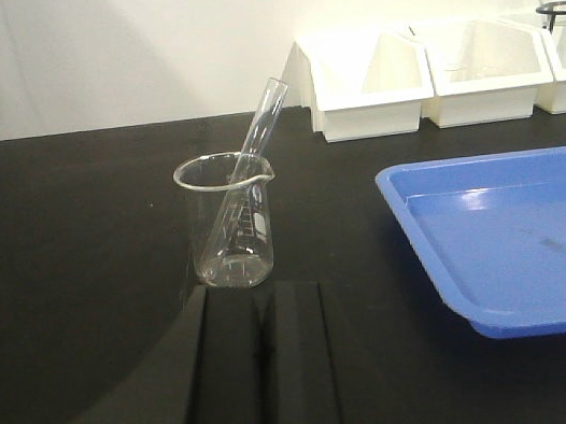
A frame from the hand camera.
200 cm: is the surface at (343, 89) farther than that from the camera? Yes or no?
no
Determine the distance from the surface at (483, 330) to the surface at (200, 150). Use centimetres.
50.5 cm
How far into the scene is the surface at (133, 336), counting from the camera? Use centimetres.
40.4 cm
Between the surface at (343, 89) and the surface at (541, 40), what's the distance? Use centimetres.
30.6 cm
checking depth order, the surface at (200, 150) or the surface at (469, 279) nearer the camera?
the surface at (469, 279)
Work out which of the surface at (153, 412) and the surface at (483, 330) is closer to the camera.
the surface at (153, 412)
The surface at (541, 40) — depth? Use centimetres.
72.4 cm
